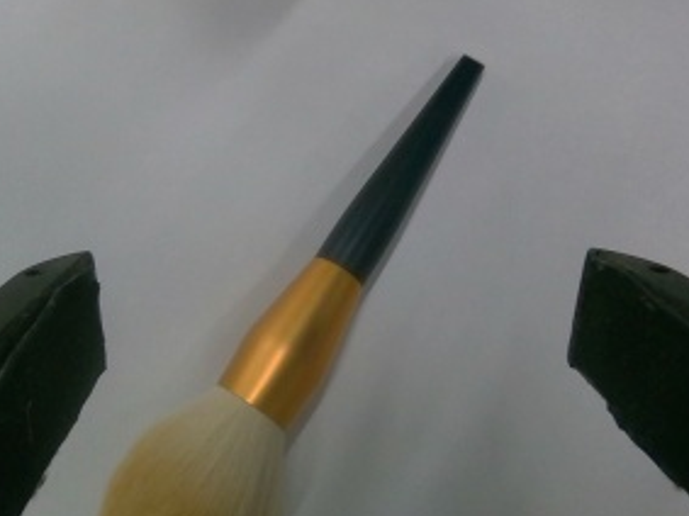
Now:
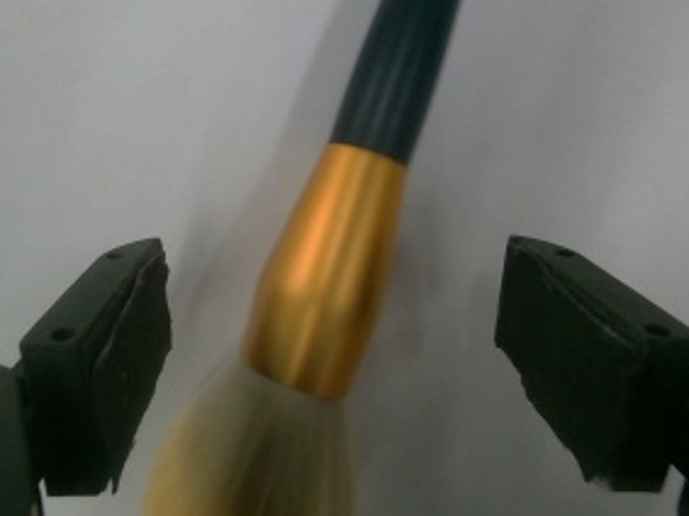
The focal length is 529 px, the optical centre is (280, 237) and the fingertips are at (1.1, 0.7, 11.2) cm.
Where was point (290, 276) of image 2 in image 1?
[269, 328]
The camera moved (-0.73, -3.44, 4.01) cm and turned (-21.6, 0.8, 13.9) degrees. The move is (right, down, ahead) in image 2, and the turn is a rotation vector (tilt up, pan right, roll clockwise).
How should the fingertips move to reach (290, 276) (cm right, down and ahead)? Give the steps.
Match in image 1: (269, 328)
Lens distortion: small
Without the rotation = (269, 328) rotated by (21.6, -0.8, -13.9) degrees = (259, 129)
Shift in y = 129 - 276 = -147 px
Pixels from centre = 129 - 237 = -108 px
Depth = (focal length · move down - pixels from centre · move ahead) / shift = (529 · (-3.44) - (-108) · 4.01) / (-147) = (-1819.76 - (-433.08)) / (-147) = -1386.68 / (-147) = 9.4 cm
Right of the camera = (x - centre x) · depth / focal length = (290 - 280) · 9.4 / 529 = 0.2 cm
Down from the camera = (y - centre y) · depth / focal length = (276 - 237) · 9.4 / 529 = 0.7 cm
Offset = (right, down, depth) - fingertips = (0.2, 0.7, 9.4) - (1.1, 0.7, 11.2) = (-0.9, 0.0, -1.8) cm
Between the fingers? yes
